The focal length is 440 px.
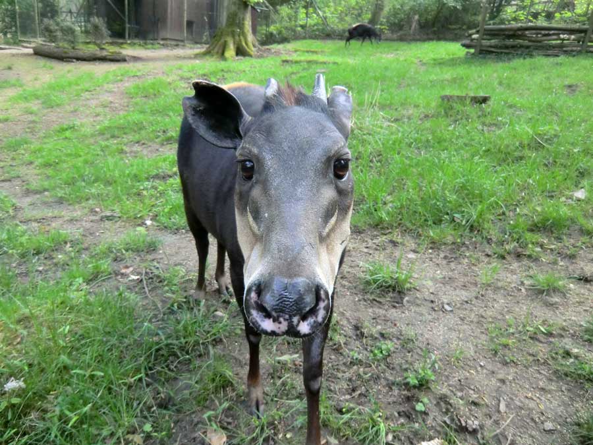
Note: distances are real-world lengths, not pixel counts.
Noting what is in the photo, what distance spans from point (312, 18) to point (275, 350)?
33352 millimetres

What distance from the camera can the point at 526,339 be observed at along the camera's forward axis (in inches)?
126

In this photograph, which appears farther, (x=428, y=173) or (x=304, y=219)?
(x=428, y=173)

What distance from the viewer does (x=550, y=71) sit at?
10078mm

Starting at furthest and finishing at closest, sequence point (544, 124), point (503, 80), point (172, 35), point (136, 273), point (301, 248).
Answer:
1. point (172, 35)
2. point (503, 80)
3. point (544, 124)
4. point (136, 273)
5. point (301, 248)

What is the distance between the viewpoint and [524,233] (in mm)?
4285

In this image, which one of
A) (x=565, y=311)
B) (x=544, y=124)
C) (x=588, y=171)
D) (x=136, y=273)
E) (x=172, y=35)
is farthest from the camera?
(x=172, y=35)

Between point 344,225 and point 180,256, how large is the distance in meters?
2.77

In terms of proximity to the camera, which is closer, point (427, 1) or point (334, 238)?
point (334, 238)

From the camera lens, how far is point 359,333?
336 centimetres

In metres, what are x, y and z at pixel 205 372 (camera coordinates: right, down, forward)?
(-0.62, 1.03, 3.00)

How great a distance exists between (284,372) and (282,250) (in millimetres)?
1626

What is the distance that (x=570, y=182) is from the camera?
4895 mm

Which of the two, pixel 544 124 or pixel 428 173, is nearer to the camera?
pixel 428 173

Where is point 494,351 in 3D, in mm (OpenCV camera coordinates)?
(1415, 918, 3133)

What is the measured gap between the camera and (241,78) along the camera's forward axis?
1170 centimetres

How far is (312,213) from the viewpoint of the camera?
1938 millimetres

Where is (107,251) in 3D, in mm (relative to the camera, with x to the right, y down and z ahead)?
(-1978, 304, 4594)

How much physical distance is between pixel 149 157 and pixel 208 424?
5.39 m

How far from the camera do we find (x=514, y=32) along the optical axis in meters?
13.4

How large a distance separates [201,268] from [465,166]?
3322 mm

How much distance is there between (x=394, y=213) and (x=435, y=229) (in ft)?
1.61

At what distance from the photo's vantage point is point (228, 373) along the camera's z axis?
298cm
